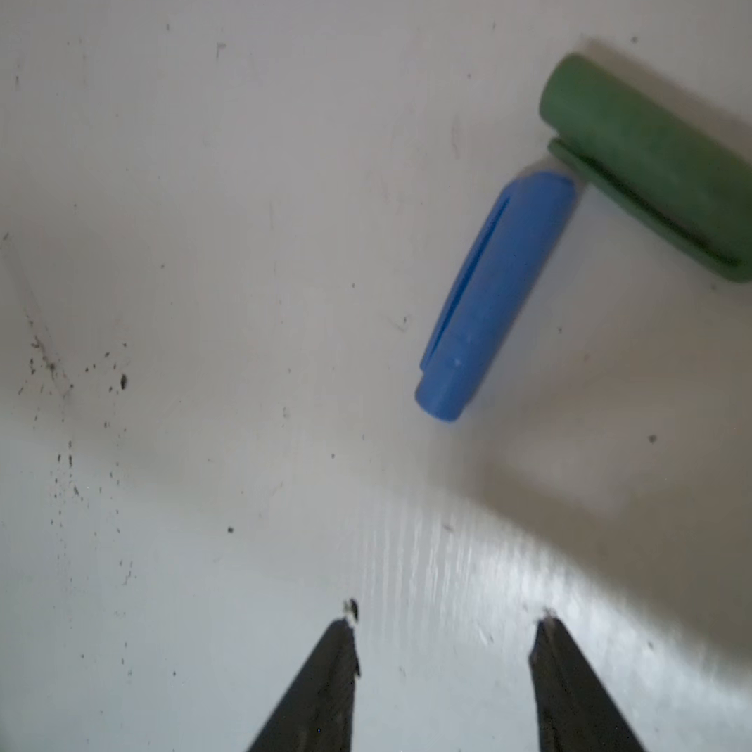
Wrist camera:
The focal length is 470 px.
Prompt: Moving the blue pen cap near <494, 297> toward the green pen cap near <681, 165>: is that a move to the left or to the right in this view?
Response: Right

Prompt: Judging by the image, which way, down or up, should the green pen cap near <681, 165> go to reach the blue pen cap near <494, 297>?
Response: Down

